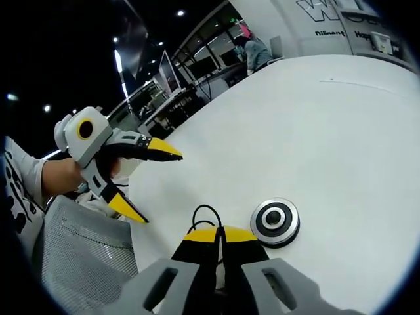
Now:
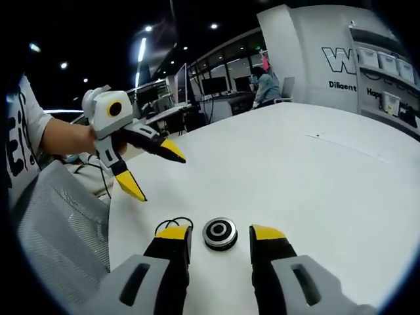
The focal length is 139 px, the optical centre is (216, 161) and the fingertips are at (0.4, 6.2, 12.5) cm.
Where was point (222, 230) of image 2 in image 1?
[278, 218]
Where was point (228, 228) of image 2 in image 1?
[287, 214]
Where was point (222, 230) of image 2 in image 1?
[278, 219]
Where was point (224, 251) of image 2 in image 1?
[283, 247]
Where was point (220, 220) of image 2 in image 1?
[272, 202]
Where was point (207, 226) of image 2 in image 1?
[256, 216]
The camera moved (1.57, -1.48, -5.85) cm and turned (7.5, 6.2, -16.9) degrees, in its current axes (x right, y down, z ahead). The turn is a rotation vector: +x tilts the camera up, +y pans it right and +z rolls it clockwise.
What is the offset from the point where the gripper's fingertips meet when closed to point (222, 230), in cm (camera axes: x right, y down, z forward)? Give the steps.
In image 1: (278, 218)
Lens distortion: too large to triangulate
Depth by eye ≈ 15.1 cm
Right of the camera ≈ 0.6 cm
Down from the camera ≈ 8.2 cm
Offset = (right, down, depth) - fingertips = (0.6, 8.2, 15.1) - (0.4, 6.2, 12.5) = (0.2, 2.0, 2.6) cm
Is that point where the fingertips would close? no
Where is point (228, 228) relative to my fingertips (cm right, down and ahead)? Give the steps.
In image 1: (287, 214)
Lens distortion: too large to triangulate
Depth by eye ≈ 15.3 cm
Right of the camera ≈ 1.4 cm
Down from the camera ≈ 8.0 cm
Offset = (right, down, depth) - fingertips = (1.4, 8.0, 15.3) - (0.4, 6.2, 12.5) = (1.0, 1.8, 2.8) cm
Is that point where the fingertips would close? no
